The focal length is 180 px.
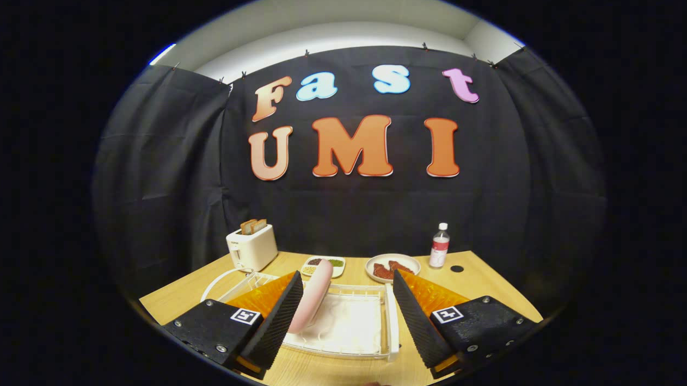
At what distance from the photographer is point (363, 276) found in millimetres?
529

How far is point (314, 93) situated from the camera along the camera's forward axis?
0.764 meters

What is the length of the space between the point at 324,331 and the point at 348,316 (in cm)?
8.2

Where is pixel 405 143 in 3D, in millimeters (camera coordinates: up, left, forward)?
(243, -258, 694)

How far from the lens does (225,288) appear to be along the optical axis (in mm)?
391

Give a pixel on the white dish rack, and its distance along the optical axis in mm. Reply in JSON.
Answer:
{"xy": [393, 324], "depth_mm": 196}

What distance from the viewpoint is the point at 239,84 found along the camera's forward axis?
87.8cm

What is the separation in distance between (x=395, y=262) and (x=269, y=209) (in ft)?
2.228

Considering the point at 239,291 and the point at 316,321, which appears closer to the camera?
the point at 316,321

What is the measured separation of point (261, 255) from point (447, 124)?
0.985 metres

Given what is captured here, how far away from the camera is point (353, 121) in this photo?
2.413ft

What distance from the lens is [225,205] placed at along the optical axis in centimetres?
92.0

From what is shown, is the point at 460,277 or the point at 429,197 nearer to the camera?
the point at 460,277

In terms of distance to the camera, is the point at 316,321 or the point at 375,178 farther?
the point at 375,178

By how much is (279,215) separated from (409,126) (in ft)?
2.578

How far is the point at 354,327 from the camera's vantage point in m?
0.282

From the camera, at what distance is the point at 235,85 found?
88.9 cm

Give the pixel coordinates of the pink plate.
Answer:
(312, 296)

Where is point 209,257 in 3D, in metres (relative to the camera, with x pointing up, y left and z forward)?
(-0.420, 0.793, 0.758)
